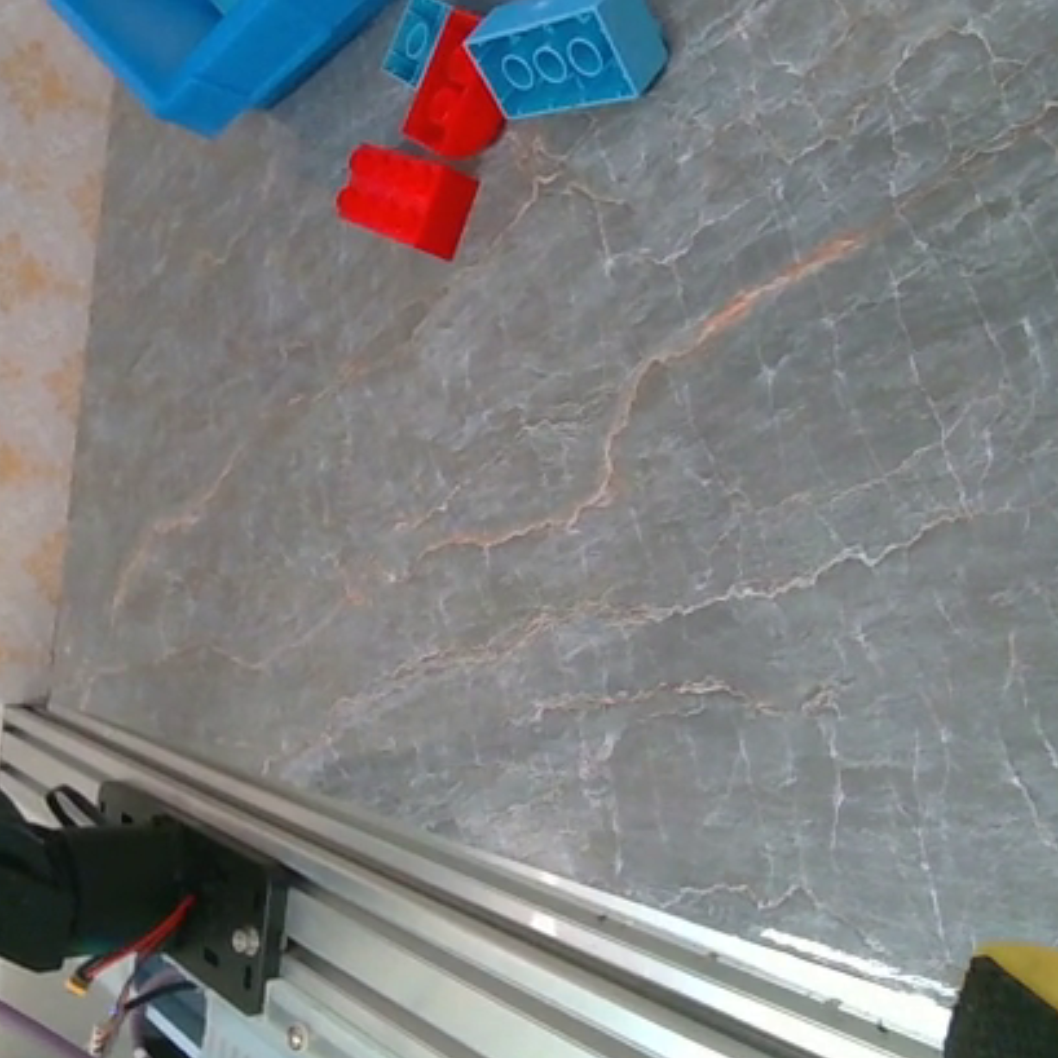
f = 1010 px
### how wide the red lego at pixel 410,200 is? Use a full sentence.
The estimated width of the red lego at pixel 410,200 is 1.2 inches.

